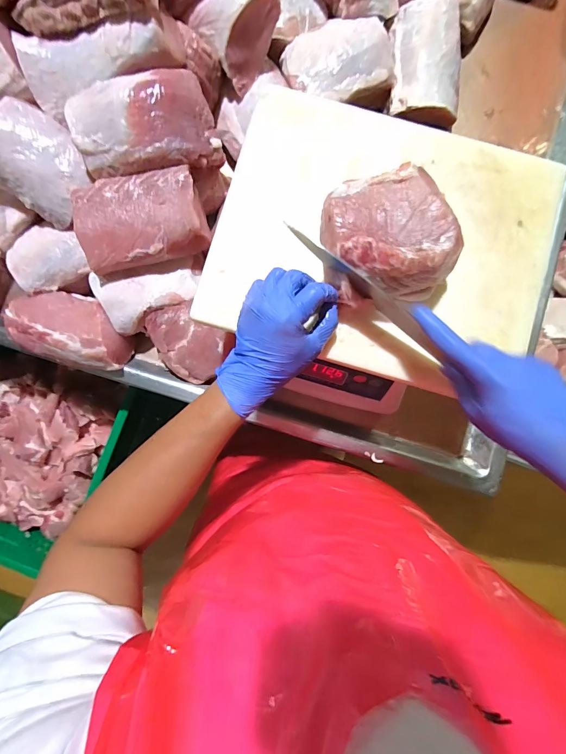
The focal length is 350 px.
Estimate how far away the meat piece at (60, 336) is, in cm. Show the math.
Edges: (2, 315), (133, 344)
True size ~ 20.5 cm
Apparent size = sqrt((133 - 2)**2 + (344 - 315)**2) = 134 px
Distance = focal length * true size / apparent size = 350 * 20.5 / 134 = 53.5 cm
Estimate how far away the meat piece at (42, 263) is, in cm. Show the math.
Edges: (5, 260), (86, 260)
True size ~ 12.5 cm
Apparent size = 86 - 5 = 81 px
Distance = focal length * true size / apparent size = 350 * 12.5 / 81 = 54.0 cm
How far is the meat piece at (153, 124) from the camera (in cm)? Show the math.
Edges: (68, 131), (212, 113)
True size ~ 19.6 cm
Apparent size = sqrt((212 - 68)**2 + (131 - 113)**2) = 145 px
Distance = focal length * true size / apparent size = 350 * 19.6 / 145 = 47.3 cm
